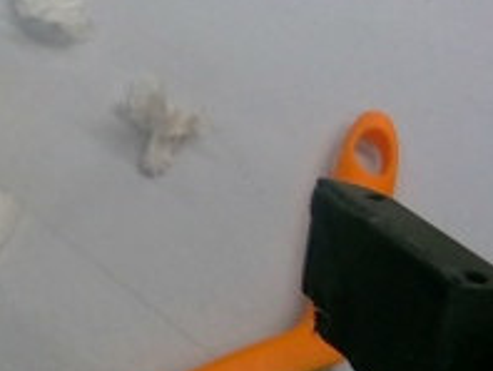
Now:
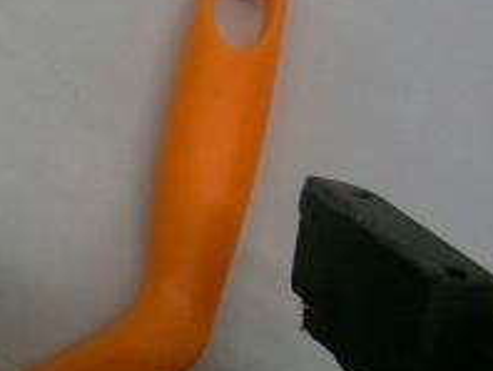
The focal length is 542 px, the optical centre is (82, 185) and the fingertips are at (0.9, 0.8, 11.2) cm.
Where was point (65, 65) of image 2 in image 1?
[254, 174]
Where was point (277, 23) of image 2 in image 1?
[393, 166]
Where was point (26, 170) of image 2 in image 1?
[224, 230]
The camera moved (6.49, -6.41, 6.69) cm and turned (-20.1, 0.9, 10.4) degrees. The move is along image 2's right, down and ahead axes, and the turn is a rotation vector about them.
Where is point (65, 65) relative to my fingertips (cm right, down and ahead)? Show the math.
In image 1: (254, 174)
Lens distortion: small
Corrected for the turn = (254, 174) rotated by (20.1, -0.9, -10.4) degrees = (235, -58)
Parallax in x = 235 - 65 = 170 px
Pixels from centre = 235 - 82 = 153 px
Depth = (focal length × move right - pixels from centre × move ahead) / parallax = (542 × 6.49 - 153 × 6.69) / 170 = (3517.58 - 1023.57) / 170 = 2494.01 / 170 = 14.7 cm
Right of the camera = (x - centre x) × depth / focal length = (65 - 82) × 14.7 / 542 = -0.5 cm
Down from the camera = (y - centre y) × depth / focal length = (65 - 185) × 14.7 / 542 = -3.3 cm
From the fingertips = (right, down, depth) - fingertips = (-0.5, -3.3, 14.7) - (0.9, 0.8, 11.2) = (-1.4, -4.1, 3.5) cm
Would the fingertips close on that exact spot? no
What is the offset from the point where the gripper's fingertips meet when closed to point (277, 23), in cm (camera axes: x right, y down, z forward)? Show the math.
In image 1: (393, 166)
Lens distortion: small
Corrected for the turn = (393, 166) rotated by (20.1, -0.9, -10.4) degrees = (384, -96)
Parallax in y = -96 - 23 = -119 px
Pixels from centre = -96 - 185 = -281 px
Depth = (focal length × move down - pixels from centre × move ahead) / parallax = (542 × (-6.41) - (-281) × 6.69) / (-119) = (-3474.22 - (-1879.89)) / (-119) = -1594.33 / (-119) = 13.4 cm
Right of the camera = (x - centre x) × depth / focal length = (277 - 82) × 13.4 / 542 = 4.8 cm
Down from the camera = (y - centre y) × depth / focal length = (23 - 185) × 13.4 / 542 = -4.0 cm
From the fingertips = (right, down, depth) - fingertips = (4.8, -4.0, 13.4) - (0.9, 0.8, 11.2) = (3.9, -4.8, 2.2) cm
Would the fingertips close on that exact spot? no
